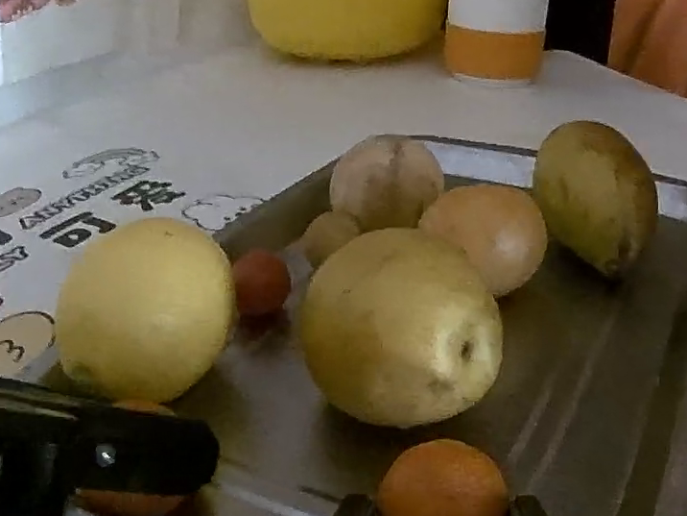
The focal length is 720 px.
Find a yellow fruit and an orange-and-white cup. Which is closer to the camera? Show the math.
Yellow fruit: at (495, 223), depth ≈ 25.0 cm
Orange-and-white cup: at (495, 28), depth ≈ 51.1 cm
Comparison: 25.0 < 51.1
Closer: yellow fruit
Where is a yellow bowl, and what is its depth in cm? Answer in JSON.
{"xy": [346, 6], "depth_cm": 51.5}
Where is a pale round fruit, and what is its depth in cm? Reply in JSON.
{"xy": [144, 309], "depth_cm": 18.9}
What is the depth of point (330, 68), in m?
0.560
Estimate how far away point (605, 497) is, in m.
0.189
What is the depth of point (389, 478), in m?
0.149
